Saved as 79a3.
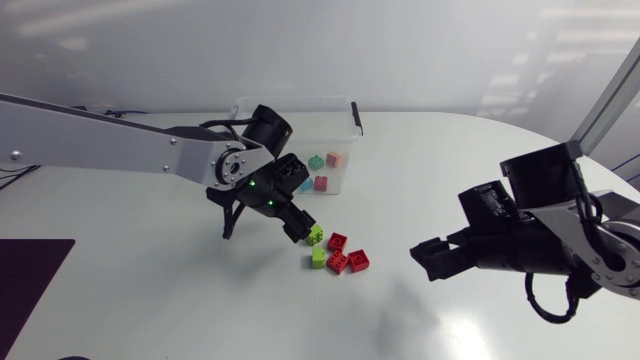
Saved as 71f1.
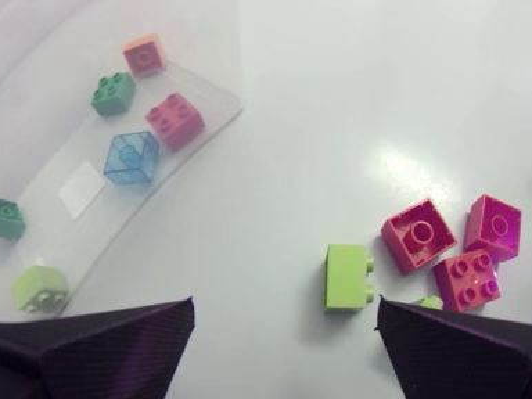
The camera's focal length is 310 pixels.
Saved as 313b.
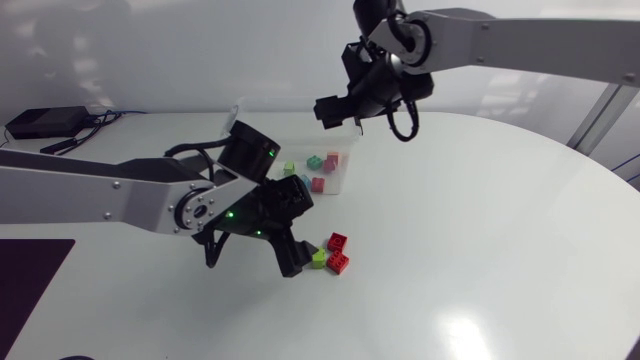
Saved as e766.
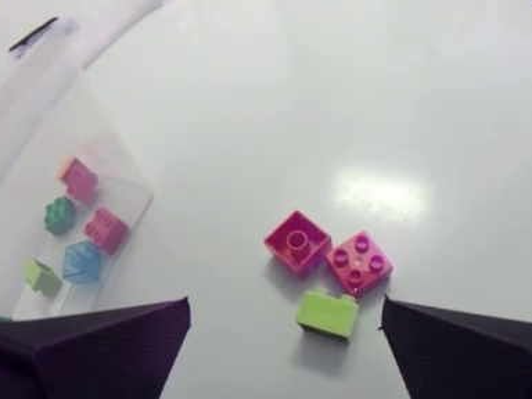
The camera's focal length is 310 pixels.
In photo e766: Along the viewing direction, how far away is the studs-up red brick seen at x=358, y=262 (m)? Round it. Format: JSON {"estimate_m": 0.19}
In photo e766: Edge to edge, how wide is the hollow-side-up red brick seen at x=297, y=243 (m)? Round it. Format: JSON {"estimate_m": 0.04}
